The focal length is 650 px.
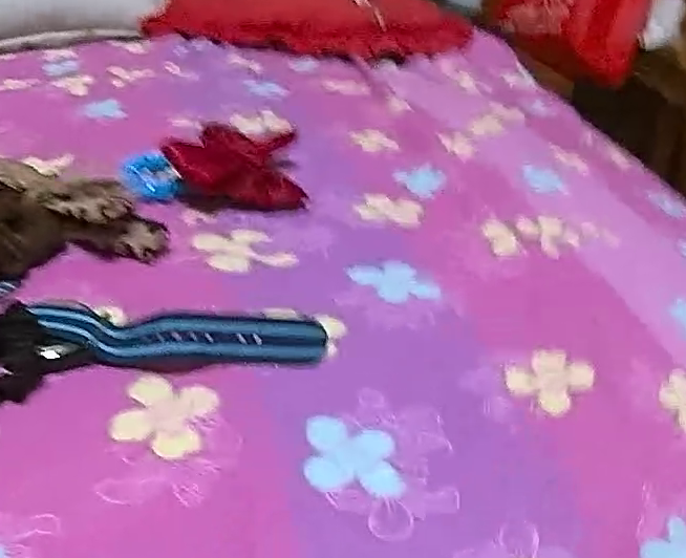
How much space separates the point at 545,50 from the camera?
113.7 centimetres

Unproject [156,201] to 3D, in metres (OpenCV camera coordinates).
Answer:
(-0.105, -0.047, 0.366)

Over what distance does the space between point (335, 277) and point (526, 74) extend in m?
0.601

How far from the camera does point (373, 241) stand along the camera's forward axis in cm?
36.2

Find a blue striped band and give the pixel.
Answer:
[172, 340]

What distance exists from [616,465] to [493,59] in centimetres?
65.7

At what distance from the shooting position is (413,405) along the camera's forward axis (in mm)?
255

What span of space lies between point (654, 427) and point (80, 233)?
11.60 inches

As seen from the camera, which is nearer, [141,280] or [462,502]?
[462,502]

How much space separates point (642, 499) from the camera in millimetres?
236

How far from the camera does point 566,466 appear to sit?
24.2 centimetres

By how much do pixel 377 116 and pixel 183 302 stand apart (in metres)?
0.324

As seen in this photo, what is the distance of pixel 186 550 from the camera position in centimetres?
18.1

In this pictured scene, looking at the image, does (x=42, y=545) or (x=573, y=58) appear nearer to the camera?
(x=42, y=545)

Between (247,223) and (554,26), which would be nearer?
(247,223)

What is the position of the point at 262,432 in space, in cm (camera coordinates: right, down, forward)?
(-2.9, 5.6, 22.9)

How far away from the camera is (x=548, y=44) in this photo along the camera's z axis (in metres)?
1.124

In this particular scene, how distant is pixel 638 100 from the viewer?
1092 millimetres

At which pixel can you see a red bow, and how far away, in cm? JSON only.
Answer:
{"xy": [234, 167], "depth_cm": 36.6}
